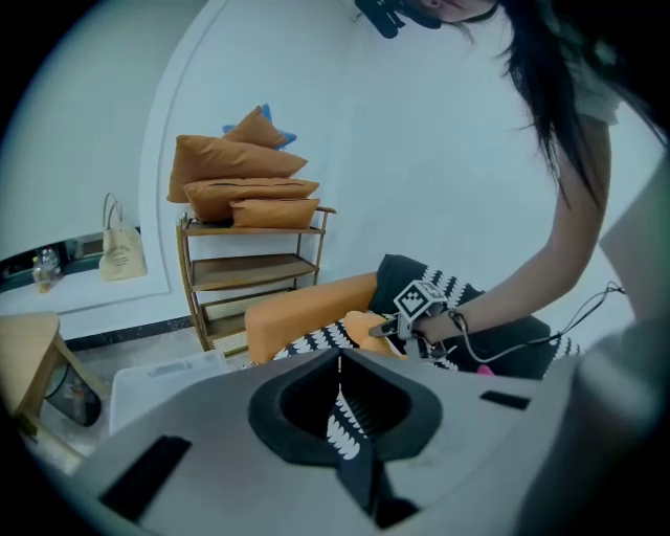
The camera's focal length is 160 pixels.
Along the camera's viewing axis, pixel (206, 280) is 21.9 inches out.
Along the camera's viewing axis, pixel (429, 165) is 22.7 inches out.
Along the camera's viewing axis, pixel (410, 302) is 11.7 inches out.
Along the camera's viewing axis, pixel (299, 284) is 46.5 inches out.
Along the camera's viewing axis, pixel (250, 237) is 33.9 inches out.
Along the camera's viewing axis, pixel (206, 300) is 30.5 inches out.
